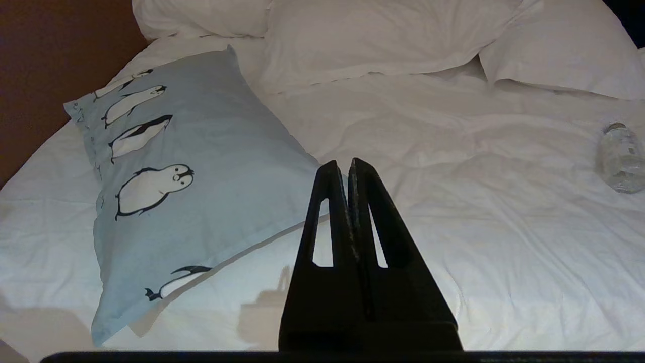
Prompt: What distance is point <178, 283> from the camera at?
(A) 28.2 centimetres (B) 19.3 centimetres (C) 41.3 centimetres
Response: (C)

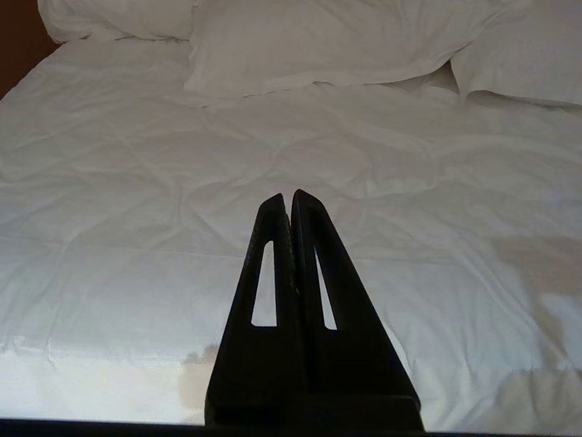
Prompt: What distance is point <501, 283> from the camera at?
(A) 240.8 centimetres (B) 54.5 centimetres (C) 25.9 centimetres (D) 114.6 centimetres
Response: (B)

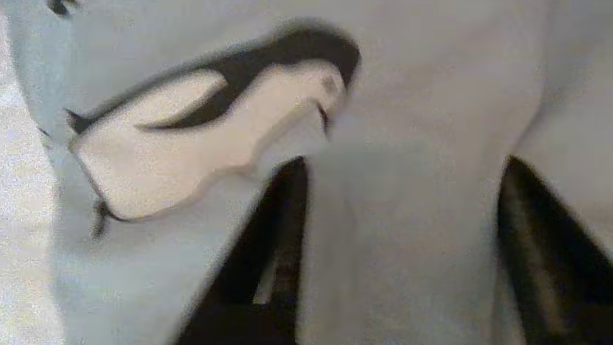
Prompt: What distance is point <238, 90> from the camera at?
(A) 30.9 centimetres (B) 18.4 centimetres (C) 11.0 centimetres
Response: (B)

